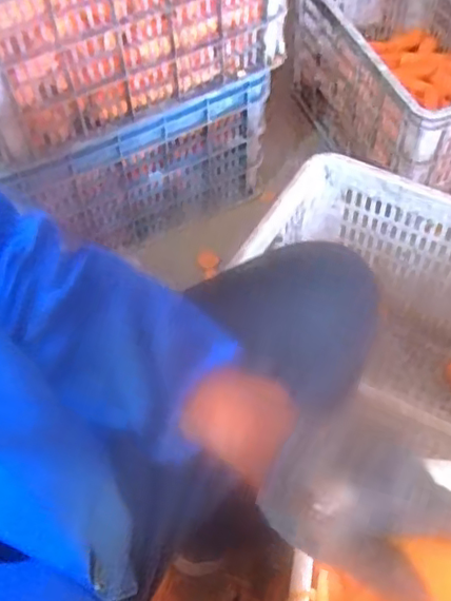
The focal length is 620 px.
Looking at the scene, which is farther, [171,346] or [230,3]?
[230,3]

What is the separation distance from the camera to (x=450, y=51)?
1.444 m

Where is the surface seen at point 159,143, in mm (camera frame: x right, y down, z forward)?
(-107, -249, 1118)

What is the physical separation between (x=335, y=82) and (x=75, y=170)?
0.564m

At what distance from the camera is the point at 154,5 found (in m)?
0.956

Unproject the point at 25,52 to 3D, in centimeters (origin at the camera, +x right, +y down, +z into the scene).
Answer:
(-25.6, -30.9, 89.9)

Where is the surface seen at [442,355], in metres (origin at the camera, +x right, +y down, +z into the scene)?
(0.373, 0.100, 1.049)

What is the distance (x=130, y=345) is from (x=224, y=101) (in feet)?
2.699

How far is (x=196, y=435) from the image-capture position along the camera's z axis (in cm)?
37.1

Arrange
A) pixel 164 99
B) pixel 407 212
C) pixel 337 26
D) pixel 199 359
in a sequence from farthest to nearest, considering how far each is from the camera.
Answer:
pixel 337 26 → pixel 164 99 → pixel 407 212 → pixel 199 359

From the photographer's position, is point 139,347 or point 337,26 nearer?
point 139,347

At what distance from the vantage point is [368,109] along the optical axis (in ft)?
3.960

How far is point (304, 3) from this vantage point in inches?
52.20

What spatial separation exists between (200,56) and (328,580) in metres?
0.800

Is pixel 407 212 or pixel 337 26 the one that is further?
pixel 337 26

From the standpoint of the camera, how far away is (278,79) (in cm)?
151.7

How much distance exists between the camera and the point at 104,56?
96.0 cm

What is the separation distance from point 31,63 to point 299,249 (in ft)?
1.719

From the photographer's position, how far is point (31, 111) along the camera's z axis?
94.8 cm

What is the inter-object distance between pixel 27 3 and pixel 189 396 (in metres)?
0.673

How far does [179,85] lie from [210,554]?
0.722 meters

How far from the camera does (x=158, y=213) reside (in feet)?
4.024

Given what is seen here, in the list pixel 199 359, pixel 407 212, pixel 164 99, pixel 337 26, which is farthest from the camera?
pixel 337 26
